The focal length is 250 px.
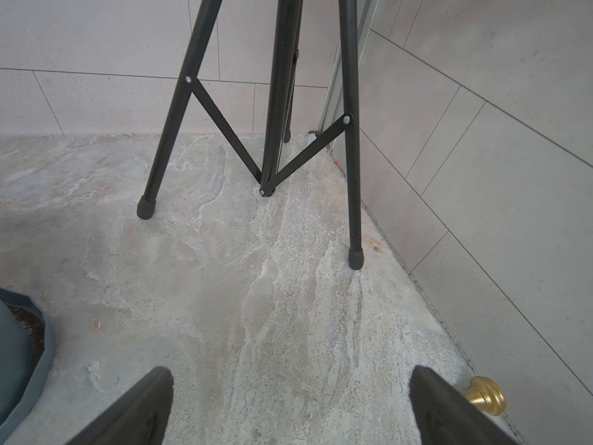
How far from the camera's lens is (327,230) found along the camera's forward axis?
349 mm

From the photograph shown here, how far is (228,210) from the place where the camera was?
0.340 metres

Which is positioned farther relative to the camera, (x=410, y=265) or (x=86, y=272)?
(x=410, y=265)

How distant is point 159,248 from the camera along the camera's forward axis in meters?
0.282

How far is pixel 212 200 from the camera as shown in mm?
347

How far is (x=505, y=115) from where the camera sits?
26.2cm

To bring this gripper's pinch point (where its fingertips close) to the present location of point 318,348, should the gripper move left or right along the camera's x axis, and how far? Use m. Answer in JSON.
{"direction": "right", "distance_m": 0.023}

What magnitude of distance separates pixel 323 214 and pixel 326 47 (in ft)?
0.936

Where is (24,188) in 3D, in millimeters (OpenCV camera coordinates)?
(-342, -39, 304)

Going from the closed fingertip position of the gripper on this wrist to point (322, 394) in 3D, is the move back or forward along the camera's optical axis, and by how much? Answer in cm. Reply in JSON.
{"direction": "forward", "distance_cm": 12.2}

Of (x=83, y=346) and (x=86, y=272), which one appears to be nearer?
(x=83, y=346)

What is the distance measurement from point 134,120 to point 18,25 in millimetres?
146

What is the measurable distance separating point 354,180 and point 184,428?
24.9 cm

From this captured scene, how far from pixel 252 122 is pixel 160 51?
17.1 centimetres

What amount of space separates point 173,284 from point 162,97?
30.9 centimetres

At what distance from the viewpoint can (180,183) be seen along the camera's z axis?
35.8cm

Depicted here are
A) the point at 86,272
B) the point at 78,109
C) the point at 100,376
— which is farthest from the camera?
the point at 78,109

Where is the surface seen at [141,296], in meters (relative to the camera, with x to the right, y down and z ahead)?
(-0.156, 0.070, 0.241)

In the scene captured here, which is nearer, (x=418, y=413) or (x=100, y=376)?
(x=418, y=413)

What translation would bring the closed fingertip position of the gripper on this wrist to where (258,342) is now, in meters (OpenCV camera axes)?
(-0.034, 0.052, 0.141)

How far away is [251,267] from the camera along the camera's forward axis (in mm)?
287

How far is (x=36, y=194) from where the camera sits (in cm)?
30.1

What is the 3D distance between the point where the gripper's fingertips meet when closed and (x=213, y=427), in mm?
144

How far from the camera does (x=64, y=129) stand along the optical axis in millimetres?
387

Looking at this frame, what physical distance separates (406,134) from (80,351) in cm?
44.7

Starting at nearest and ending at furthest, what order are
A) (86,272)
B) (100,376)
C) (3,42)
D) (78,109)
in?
(100,376), (86,272), (3,42), (78,109)

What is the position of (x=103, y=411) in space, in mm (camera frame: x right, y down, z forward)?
(-147, 133, 177)
